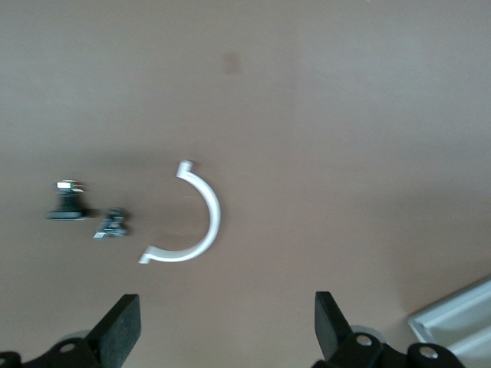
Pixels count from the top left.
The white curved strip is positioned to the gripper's left.
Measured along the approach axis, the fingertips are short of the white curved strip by 34.6 centimetres.
